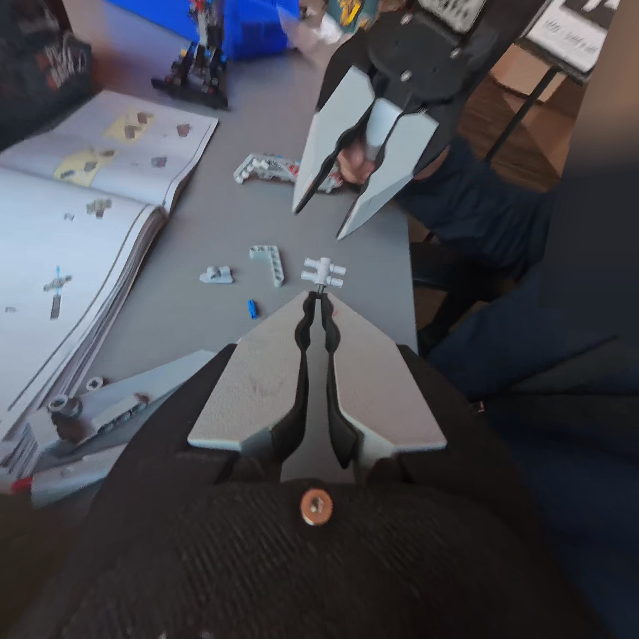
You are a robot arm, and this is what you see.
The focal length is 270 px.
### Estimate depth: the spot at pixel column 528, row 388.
Approximately 0.195 m

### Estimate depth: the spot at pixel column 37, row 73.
Approximately 0.237 m

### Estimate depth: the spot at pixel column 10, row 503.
Approximately 0.118 m

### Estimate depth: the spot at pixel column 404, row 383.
Approximately 0.080 m

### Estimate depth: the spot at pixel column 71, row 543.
Approximately 0.116 m

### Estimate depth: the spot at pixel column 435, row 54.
Approximately 0.181 m

